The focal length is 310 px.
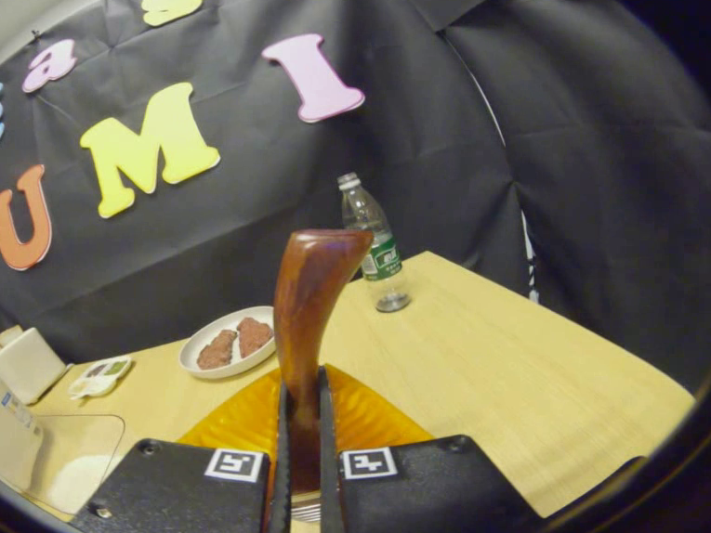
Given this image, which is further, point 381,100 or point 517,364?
point 381,100

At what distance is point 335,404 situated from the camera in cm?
10.1

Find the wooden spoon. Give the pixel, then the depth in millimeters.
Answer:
[307,302], 93 millimeters

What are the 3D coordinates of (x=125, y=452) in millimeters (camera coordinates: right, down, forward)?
(-268, 279, 217)

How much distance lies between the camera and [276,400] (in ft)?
0.33

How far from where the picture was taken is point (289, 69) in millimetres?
556

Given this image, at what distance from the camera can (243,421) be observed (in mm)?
85

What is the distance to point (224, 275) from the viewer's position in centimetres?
63.4

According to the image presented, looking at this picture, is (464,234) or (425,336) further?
(464,234)

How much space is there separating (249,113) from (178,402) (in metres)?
0.67

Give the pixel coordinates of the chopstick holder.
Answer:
[307,506]

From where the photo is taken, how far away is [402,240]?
0.73 meters

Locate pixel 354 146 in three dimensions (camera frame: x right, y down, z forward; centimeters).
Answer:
(0.7, -31.4, 64.4)

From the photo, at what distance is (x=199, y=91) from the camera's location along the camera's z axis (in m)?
0.53

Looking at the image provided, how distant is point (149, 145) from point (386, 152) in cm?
57.6

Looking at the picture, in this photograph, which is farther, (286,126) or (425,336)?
(286,126)

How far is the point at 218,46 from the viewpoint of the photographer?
50.5 centimetres

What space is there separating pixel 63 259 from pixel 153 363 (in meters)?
0.43

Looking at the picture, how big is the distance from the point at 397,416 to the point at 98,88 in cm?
96.4
